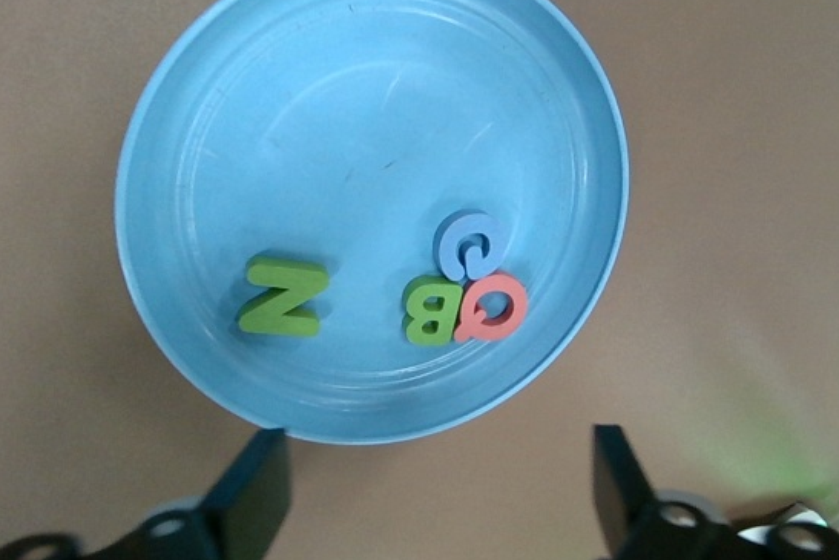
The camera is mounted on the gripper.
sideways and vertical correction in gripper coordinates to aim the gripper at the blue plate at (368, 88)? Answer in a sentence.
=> To line the gripper up with the blue plate at (368, 88) in its own frame, it should move 3.1 cm to the left and 10.6 cm up.
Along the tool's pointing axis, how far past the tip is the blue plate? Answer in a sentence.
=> The forward offset of the blue plate from the gripper's fingertips along the tool axis is 7.9 cm.
